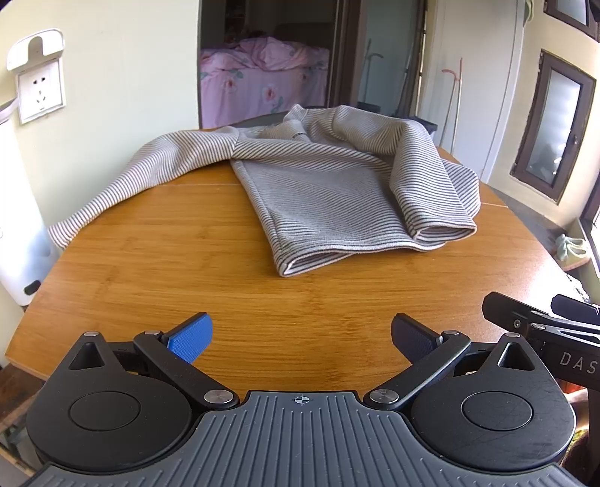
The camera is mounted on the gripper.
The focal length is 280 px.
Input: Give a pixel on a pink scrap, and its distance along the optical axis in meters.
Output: Not found.
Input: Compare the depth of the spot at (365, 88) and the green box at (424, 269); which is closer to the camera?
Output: Not found.
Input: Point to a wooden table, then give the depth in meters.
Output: (224, 281), 0.21 meters
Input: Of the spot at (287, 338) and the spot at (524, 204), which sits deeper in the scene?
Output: spot at (524, 204)
